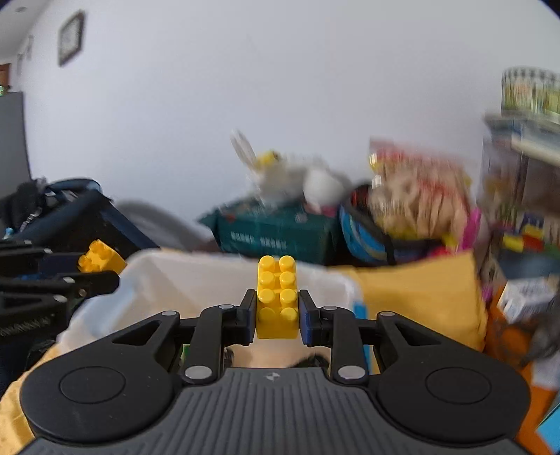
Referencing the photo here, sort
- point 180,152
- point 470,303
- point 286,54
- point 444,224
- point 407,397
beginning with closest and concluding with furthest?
point 407,397 < point 470,303 < point 444,224 < point 286,54 < point 180,152

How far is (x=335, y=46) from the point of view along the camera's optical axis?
0.47 metres

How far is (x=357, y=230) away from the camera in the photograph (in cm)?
45.5

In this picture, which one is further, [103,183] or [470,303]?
[103,183]

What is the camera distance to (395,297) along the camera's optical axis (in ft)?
1.15

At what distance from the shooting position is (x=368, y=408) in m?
0.04

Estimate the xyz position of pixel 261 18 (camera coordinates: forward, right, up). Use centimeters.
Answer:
(48.7, -4.2, 54.6)

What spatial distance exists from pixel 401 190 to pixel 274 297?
394mm

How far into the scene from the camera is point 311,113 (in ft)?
1.84

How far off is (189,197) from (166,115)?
27.9 cm

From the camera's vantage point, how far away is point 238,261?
0.898ft

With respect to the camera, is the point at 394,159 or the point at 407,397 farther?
the point at 394,159

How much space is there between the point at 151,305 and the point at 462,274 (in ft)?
1.39

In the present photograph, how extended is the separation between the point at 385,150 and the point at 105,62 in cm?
106.7

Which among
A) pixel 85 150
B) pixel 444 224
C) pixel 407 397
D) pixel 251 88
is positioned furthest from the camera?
pixel 85 150

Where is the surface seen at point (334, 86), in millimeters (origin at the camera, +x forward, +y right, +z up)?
(514, 128, 337)

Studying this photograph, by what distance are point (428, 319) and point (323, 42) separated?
0.59 m

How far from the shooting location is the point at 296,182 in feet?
1.83

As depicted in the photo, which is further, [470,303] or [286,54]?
[286,54]

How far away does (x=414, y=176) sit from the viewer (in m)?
0.43

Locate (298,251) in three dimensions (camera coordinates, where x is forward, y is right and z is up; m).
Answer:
(0.505, 0.040, -0.031)

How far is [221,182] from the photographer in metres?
0.74

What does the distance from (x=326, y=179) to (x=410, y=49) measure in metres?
0.36
